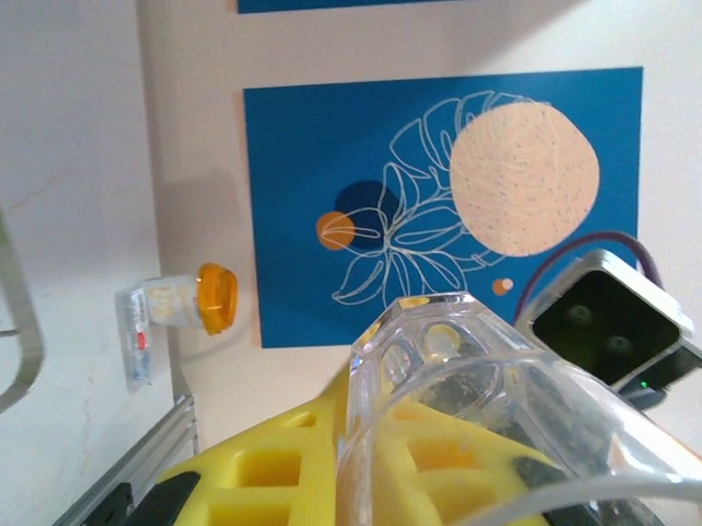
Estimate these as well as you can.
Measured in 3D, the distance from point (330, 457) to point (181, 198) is 0.689 metres.
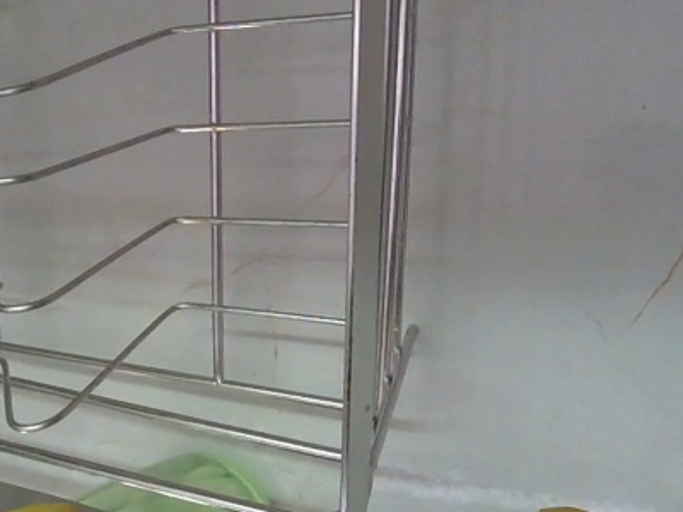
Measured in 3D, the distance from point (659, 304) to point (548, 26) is 0.087 metres.
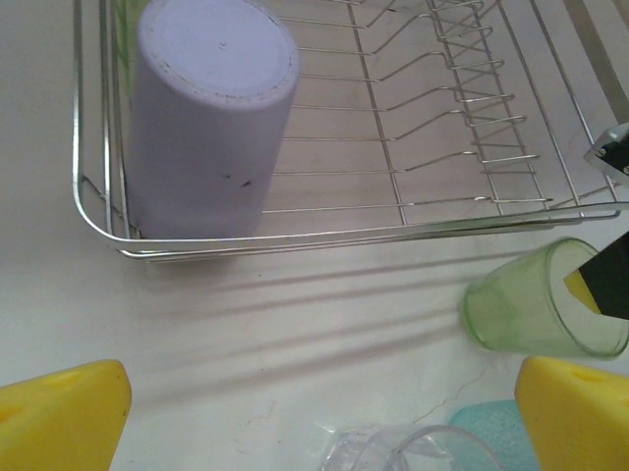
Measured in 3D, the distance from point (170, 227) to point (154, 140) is 0.065 metres.
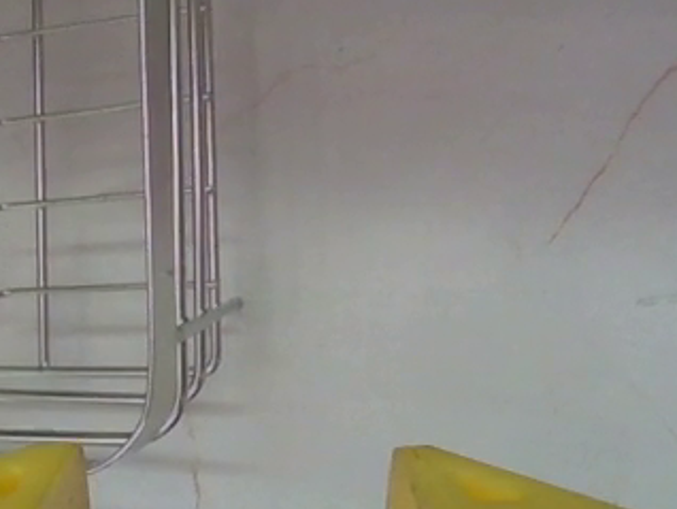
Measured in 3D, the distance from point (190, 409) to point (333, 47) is 0.134 metres.
